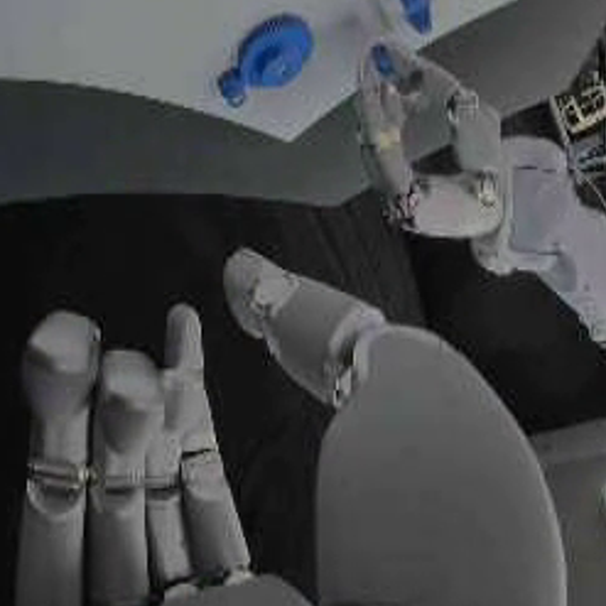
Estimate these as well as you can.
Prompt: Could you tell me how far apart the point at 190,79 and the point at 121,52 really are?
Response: about 6.6 centimeters

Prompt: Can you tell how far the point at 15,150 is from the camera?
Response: about 18.0 centimeters

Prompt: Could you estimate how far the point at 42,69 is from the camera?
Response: about 14.4 centimeters

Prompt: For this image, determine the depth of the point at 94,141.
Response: about 23.2 centimeters

